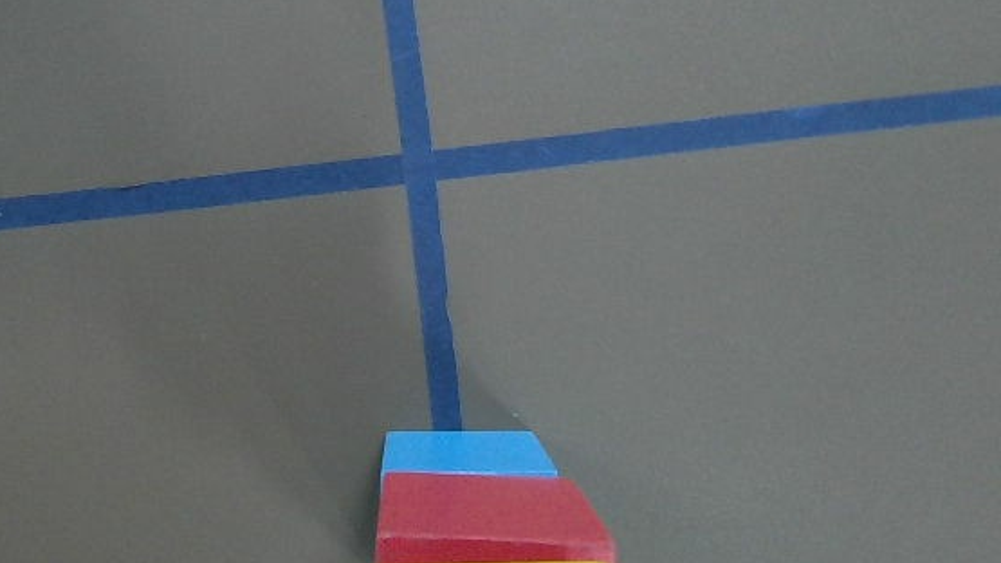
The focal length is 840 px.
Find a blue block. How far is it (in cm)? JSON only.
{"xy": [498, 452], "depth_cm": 24.7}
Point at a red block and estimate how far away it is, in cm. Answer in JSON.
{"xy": [437, 518], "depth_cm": 19.7}
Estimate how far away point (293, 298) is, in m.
0.270
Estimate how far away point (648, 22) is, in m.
0.269
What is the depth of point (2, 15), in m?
0.267
